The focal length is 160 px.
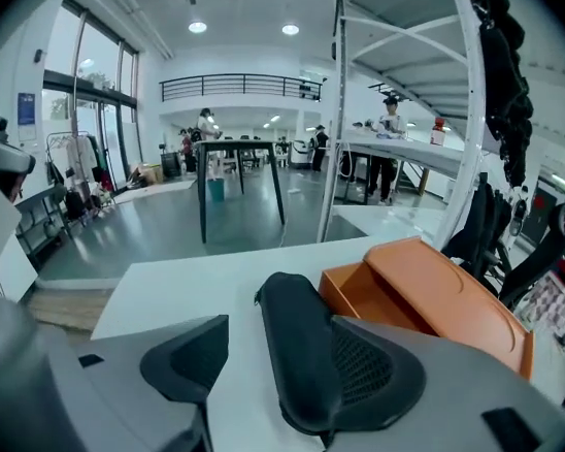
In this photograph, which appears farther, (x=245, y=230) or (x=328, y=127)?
(x=328, y=127)

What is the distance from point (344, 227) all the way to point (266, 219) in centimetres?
81.2

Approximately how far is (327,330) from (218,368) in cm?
10.2

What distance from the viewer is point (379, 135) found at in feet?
1.65

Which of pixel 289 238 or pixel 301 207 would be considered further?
pixel 301 207

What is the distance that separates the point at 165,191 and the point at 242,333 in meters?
3.47

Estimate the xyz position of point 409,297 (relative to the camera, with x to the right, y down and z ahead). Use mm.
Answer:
(146, 79, 138)

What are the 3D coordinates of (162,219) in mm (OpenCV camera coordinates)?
(-1450, -104, 1621)

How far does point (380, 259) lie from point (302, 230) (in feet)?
4.03

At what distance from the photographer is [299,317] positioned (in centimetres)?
13.8

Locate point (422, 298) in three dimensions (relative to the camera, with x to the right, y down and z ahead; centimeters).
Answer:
(16.1, 8.0, 13.2)

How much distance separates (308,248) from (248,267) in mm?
135

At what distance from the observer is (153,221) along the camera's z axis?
158.1cm

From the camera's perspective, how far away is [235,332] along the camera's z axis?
0.536ft

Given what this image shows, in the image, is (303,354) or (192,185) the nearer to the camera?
(303,354)

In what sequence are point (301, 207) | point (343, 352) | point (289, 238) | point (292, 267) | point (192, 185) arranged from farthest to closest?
point (192, 185)
point (301, 207)
point (289, 238)
point (292, 267)
point (343, 352)

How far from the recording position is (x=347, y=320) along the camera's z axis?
0.07 metres

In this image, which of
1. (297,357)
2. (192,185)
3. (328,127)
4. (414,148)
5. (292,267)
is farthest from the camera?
(328,127)

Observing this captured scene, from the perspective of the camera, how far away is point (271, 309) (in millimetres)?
150

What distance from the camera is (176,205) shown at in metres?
1.99

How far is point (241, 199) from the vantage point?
212.0 cm

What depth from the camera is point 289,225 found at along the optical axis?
1495mm

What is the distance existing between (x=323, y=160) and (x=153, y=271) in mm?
5297
